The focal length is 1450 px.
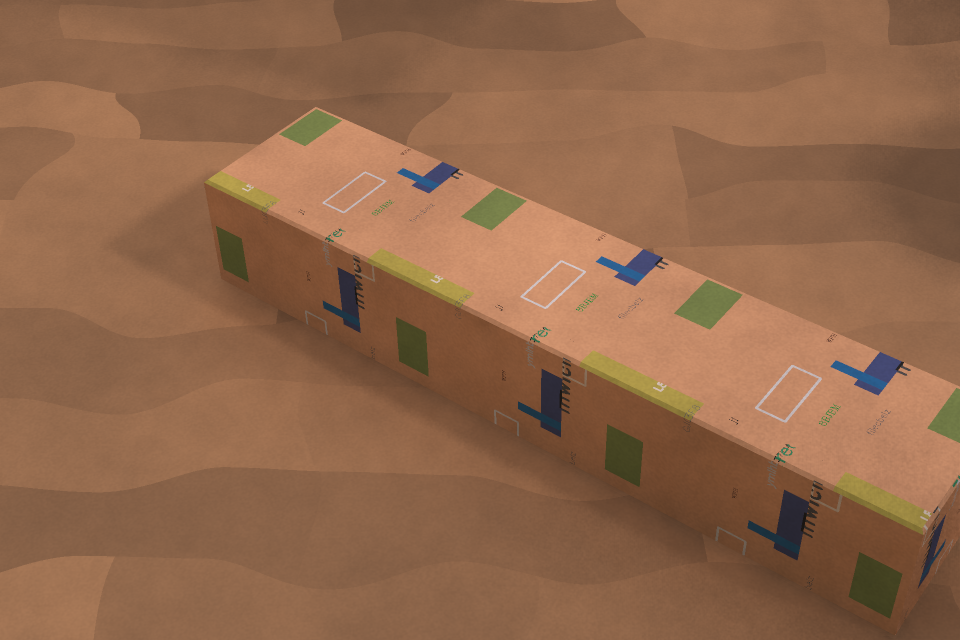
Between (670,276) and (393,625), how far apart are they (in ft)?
0.346

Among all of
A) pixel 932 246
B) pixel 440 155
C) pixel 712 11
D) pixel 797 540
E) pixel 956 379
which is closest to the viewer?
pixel 797 540

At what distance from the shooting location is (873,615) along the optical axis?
1.018ft

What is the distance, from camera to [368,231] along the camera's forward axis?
0.362 meters

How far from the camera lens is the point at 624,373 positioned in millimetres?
323

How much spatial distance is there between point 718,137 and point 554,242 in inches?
4.51

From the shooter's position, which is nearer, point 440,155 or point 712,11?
point 440,155

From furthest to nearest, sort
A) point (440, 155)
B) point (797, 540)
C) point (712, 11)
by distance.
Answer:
point (712, 11) → point (440, 155) → point (797, 540)

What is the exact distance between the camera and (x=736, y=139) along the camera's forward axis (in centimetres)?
44.9

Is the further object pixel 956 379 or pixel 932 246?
pixel 932 246

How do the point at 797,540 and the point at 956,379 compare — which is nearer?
the point at 797,540

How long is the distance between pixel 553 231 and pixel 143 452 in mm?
115

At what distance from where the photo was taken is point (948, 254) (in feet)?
1.331

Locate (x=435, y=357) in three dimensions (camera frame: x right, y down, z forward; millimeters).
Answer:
(-11, 9, 359)

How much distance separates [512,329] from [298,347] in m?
0.073

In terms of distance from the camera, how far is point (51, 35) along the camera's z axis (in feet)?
1.655

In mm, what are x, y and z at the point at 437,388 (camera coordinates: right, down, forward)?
(-11, 17, 366)

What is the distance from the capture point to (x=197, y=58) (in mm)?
491

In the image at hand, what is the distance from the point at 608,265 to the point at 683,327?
0.091 ft

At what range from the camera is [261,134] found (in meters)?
0.457

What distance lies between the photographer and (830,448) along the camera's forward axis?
0.304m

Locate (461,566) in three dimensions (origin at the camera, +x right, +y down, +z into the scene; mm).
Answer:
(-4, 56, 327)

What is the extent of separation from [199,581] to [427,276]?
0.291ft
